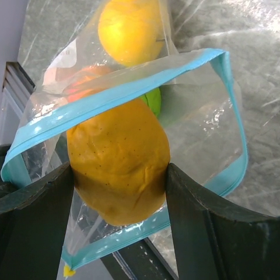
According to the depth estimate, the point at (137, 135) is 12.3 centimetres from the camera.
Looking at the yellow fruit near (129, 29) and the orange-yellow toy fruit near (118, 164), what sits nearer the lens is the orange-yellow toy fruit.
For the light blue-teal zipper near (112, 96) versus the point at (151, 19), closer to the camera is the light blue-teal zipper near (112, 96).
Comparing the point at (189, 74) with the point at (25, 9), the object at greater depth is the point at (25, 9).
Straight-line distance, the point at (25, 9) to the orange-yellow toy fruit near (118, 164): 54.2 centimetres.
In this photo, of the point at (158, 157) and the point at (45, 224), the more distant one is the point at (158, 157).
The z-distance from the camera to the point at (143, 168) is 12.6 centimetres.
